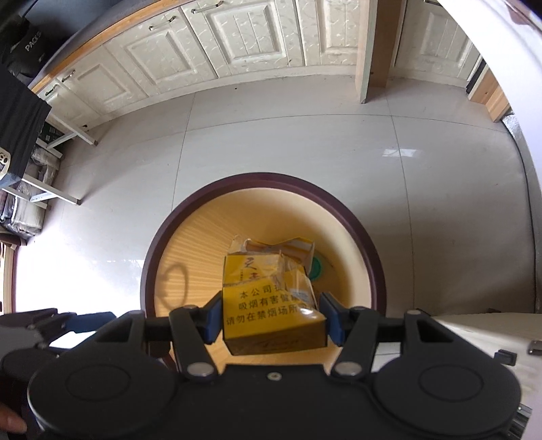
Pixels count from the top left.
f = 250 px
### From the camera's point of view, how much farther is the spot at pixel <126, 175> than the spot at pixel <352, 133>?
1. 43.6 cm
2. 14.6 cm
3. 25.3 cm
2

### From the camera's point of view, how much farther is the spot at pixel <85, 85> than the spot at pixel <234, 190>?
1. 23.8 cm
2. 46.6 cm
2

### From the camera's point of view, how much farther is the spot at pixel <363, 134> than the spot at pixel <390, 280>?
1. 10.0 cm
2. 5.4 cm
1

### Estimate how far from the lens the spot at pixel <146, 141> is.
1. 52.5 cm
2. 164.5 cm
3. 93.0 cm
4. 291.0 cm
3

### Tell me how far it is between the spot at pixel <146, 141> and the spot at pixel <126, 175>.
1. 35.2 cm
2. 16.7 cm
2

### Find the real distance, not the image one, between the spot at pixel <352, 133> and the spot at pixel <363, 134>.
1. 14.9 cm
2. 7.7 cm
3. 2.0 cm
4. 4.0 cm
4

### Quick check: how far is the spot at pixel <234, 190> from the spot at pixel <85, 85>?
1. 66.7 cm
2. 185.1 cm
3. 111.1 cm
4. 308.2 cm
3

